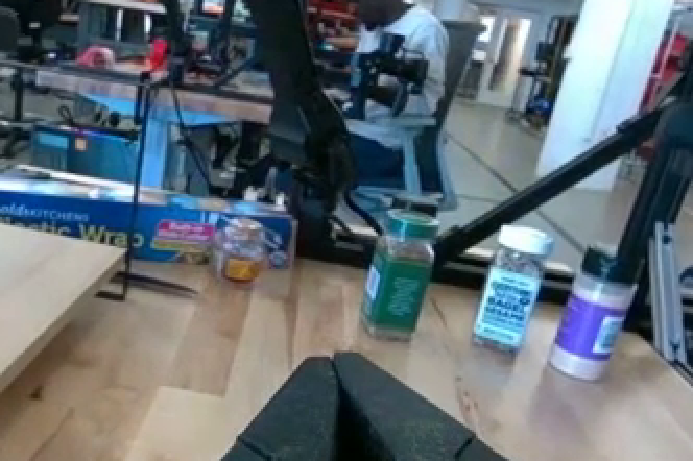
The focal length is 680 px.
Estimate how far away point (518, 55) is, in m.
3.982
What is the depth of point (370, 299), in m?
0.603
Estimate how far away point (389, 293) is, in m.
0.583
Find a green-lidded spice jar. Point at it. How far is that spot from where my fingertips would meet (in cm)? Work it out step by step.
Where the fingertips would meet: at (326, 386), depth ≈ 11.0 cm
Green-lidded spice jar: at (405, 253), depth ≈ 56.9 cm
Ahead = object depth − fingertip depth = 56.9 − 11.0 = 45.9 cm
Right of the fingertips ≈ 10.9 cm
Down from the fingertips ≈ -3.1 cm
Distance = √(ahead² + right² + down²) = √(45.9² + 10.9² + (-3.1)²) = 47.3 cm
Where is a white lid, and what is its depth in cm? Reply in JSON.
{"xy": [531, 240], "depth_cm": 58.0}
